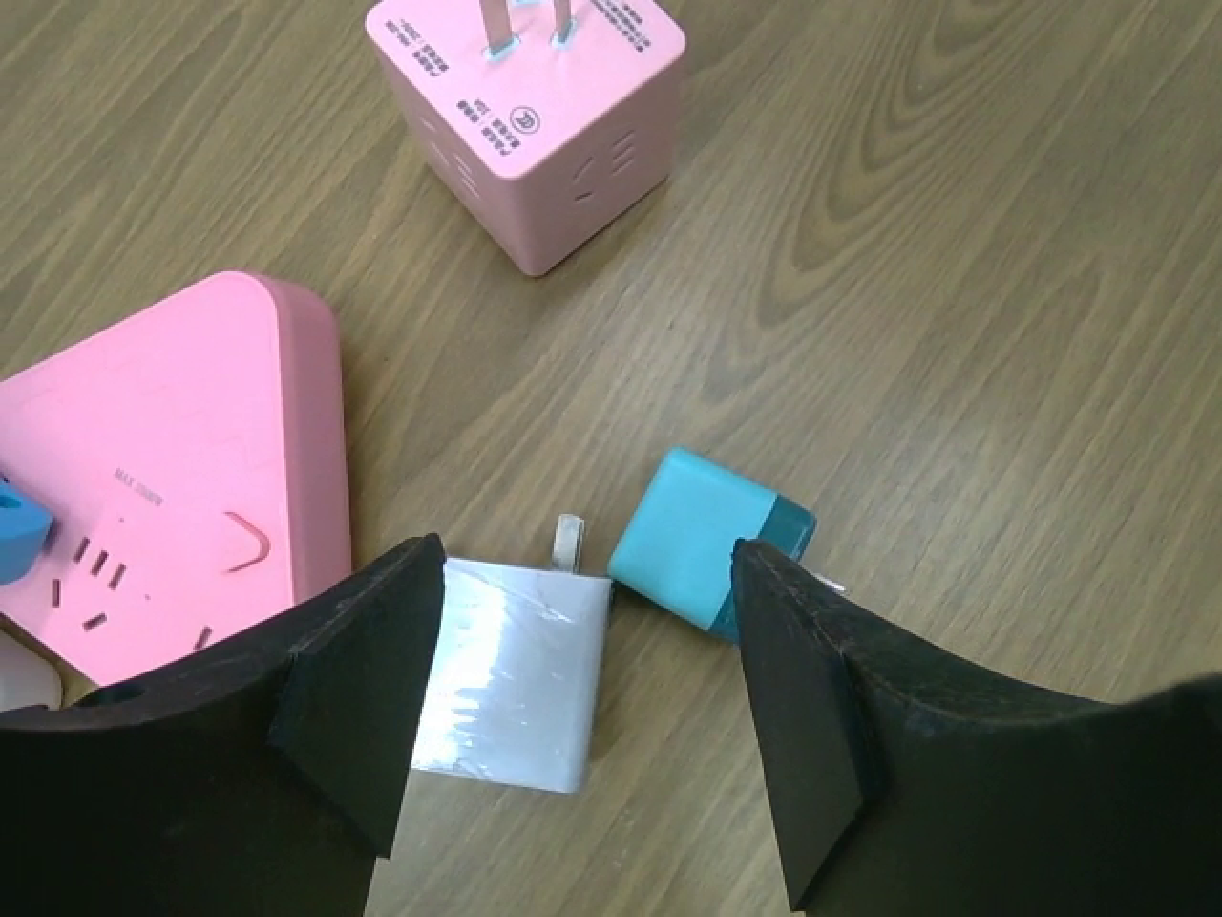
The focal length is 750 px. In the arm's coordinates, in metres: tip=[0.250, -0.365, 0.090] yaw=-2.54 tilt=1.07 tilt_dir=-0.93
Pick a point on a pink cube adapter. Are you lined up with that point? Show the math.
Pink cube adapter: at (541, 106)
Going straight down, the gripper lands at: (607, 564)
Gap right in the image: about -0.012 m
Gap up in the image: about 0.106 m
Image right, in the arm's axes = (cos(yaw), sin(yaw)) = (cos(-2.54), sin(-2.54)) = (-0.824, -0.566)
Image up, in the arm's axes = (-sin(yaw), cos(yaw)) = (0.566, -0.824)
Move = gap right * image right + gap up * image up = -0.012 * (-0.824, -0.566) + 0.106 * (0.566, -0.824) = (0.070, -0.081) m
New position = tip + move = (0.250, -0.365) + (0.070, -0.081) = (0.320, -0.446) m
Length of the move = sqrt(0.070^2 + (-0.081)^2) = 0.107 m
Lined up (within 0.02 m)? 0.107 >= 0.02, so no
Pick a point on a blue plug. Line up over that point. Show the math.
Blue plug: at (23, 520)
Going straight down, the gripper lands at: (607, 564)
Gap right in the image: about -0.144 m
Gap up in the image: about 0.011 m
Image right, in the arm's axes = (cos(yaw), sin(yaw)) = (cos(-2.54), sin(-2.54)) = (-0.824, -0.566)
Image up, in the arm's axes = (-sin(yaw), cos(yaw)) = (0.566, -0.824)
Move = gap right * image right + gap up * image up = -0.144 * (-0.824, -0.566) + 0.011 * (0.566, -0.824) = (0.125, 0.072) m
New position = tip + move = (0.250, -0.365) + (0.125, 0.072) = (0.375, -0.293) m
Length of the move = sqrt(0.125^2 + 0.072^2) = 0.144 m
Lined up already (within 0.02 m)? 0.144 >= 0.02, so no
